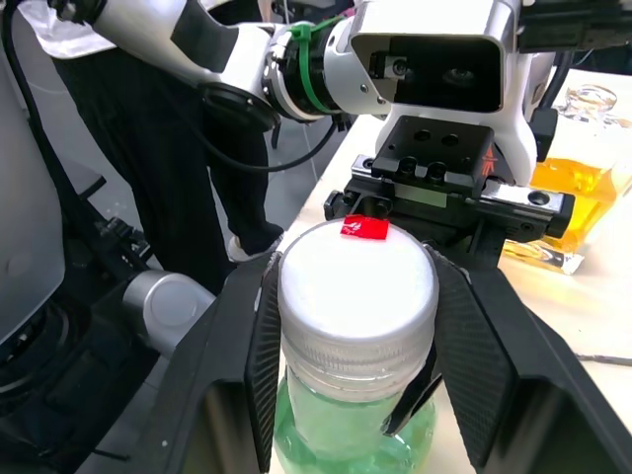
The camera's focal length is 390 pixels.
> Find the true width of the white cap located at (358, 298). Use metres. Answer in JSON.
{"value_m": 0.034}
